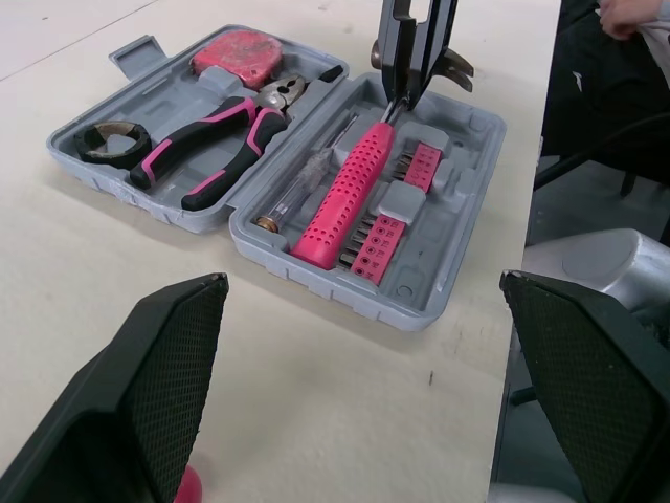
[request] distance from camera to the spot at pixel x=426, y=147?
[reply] 281 mm
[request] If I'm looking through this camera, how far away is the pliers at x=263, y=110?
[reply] 282 mm
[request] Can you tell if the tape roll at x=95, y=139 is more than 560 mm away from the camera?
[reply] no
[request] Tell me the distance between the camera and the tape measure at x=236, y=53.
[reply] 322 mm
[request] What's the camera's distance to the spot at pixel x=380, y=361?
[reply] 201 mm
